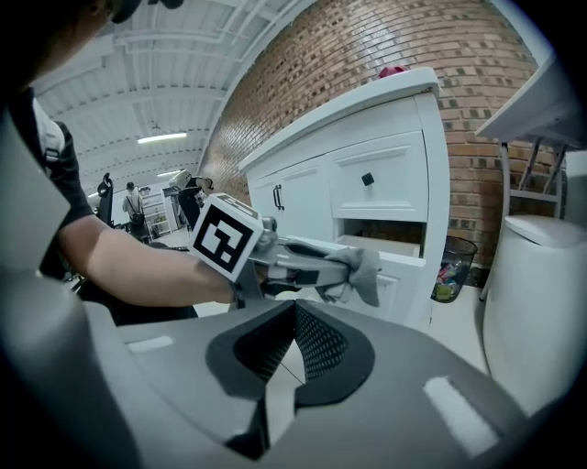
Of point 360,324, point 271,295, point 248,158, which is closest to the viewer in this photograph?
point 360,324

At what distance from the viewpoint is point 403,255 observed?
0.350 m

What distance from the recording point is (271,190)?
71.8cm

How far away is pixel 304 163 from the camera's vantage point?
506 millimetres

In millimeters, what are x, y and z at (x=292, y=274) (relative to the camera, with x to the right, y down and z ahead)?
(-4, 48, 155)

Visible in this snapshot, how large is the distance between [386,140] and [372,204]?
179mm

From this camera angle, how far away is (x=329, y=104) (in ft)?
1.035

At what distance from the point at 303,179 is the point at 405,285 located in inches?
19.26

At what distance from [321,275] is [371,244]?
342 mm

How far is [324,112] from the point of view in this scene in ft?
1.103

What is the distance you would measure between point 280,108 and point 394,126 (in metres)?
1.296

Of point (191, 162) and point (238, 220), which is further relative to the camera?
point (191, 162)

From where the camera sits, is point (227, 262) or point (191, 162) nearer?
point (227, 262)

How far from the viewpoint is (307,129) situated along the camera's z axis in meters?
0.416

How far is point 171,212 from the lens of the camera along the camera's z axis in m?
4.308

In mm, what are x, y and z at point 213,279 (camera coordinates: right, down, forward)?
(-94, 55, 141)

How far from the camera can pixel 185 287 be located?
0.130 meters
